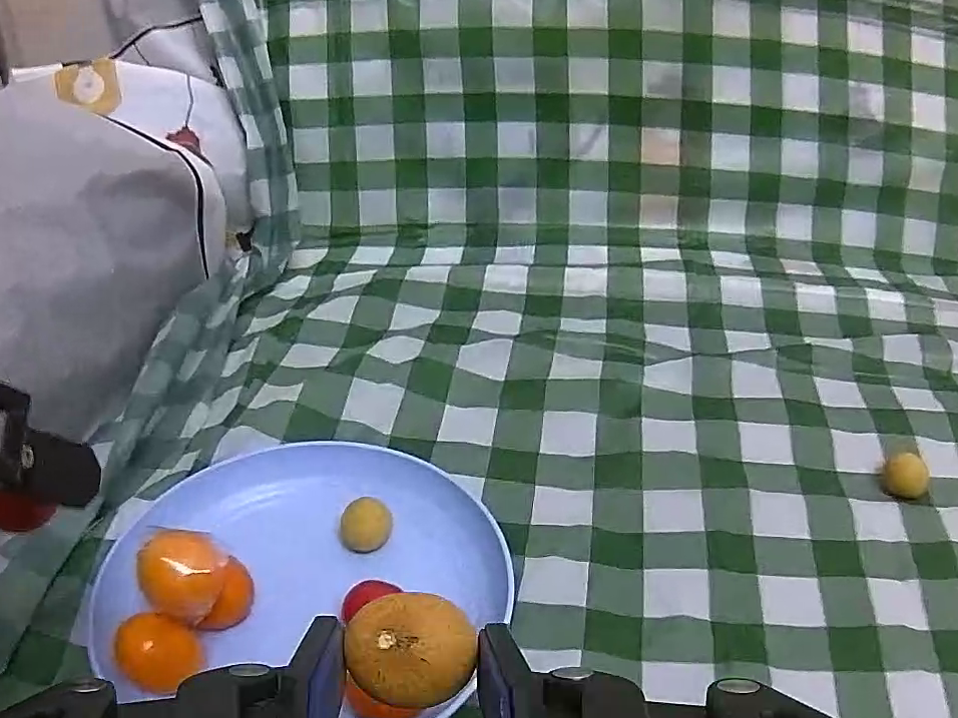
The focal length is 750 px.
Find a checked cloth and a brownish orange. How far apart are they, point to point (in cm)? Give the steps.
Checked cloth: pixel (721, 243), depth ~ 56.9 cm
Brownish orange: pixel (412, 649), depth ~ 13.1 cm
Difference across the image ~ 33.4 cm
Depth difference = 56.9 - 13.1 = 43.8 cm
Distance = sqrt(difference across the image**2 + depth difference**2) = sqrt(33.4**2 + 43.8**2) = 55.1 cm
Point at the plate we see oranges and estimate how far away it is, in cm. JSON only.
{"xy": [184, 579], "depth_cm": 29.5}
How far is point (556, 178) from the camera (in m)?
0.588
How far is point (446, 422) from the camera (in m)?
0.444
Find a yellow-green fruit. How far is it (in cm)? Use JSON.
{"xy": [365, 524], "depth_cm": 36.0}
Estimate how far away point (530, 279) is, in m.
0.551
